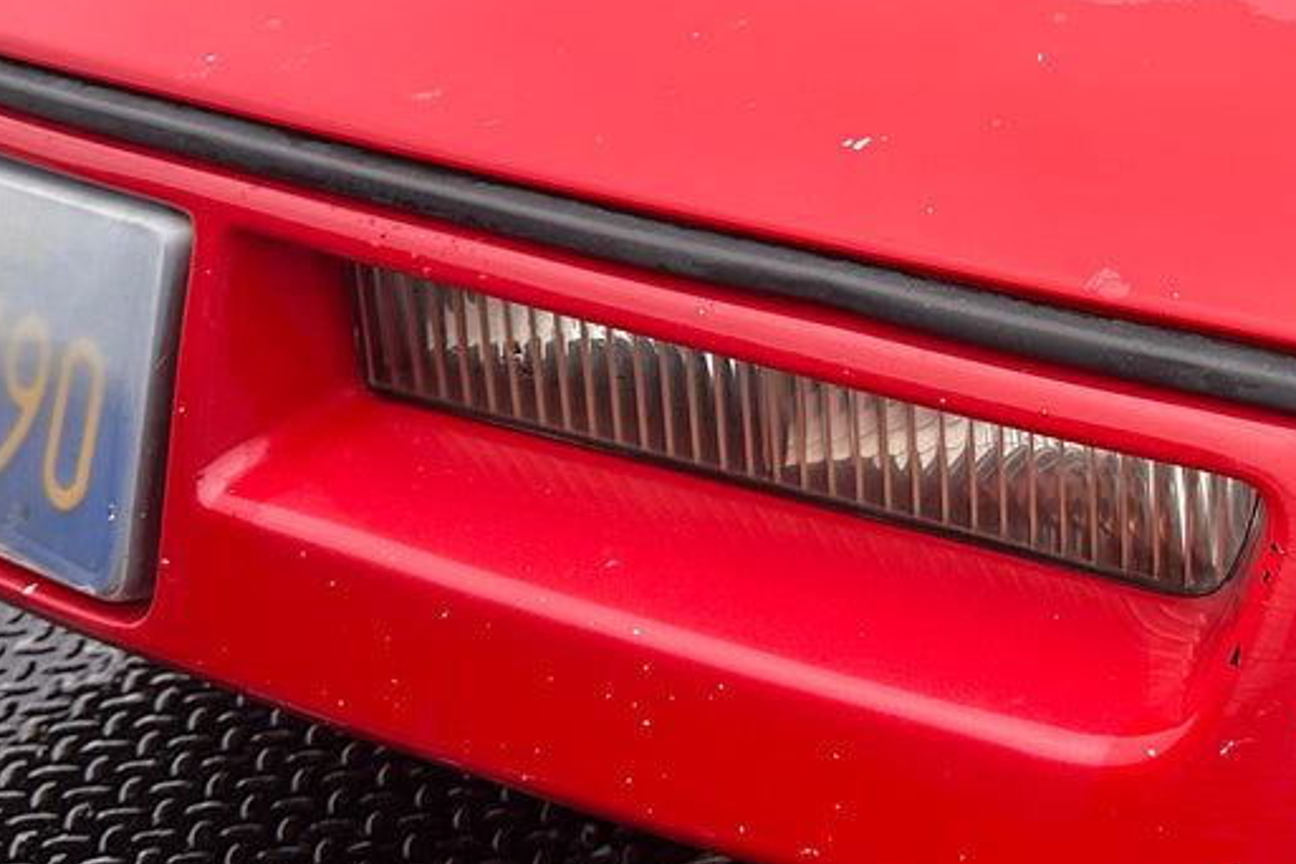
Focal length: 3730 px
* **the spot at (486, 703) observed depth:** 1.60 m
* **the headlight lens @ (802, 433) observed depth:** 1.56 m
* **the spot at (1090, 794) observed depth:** 1.48 m
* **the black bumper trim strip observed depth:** 1.46 m
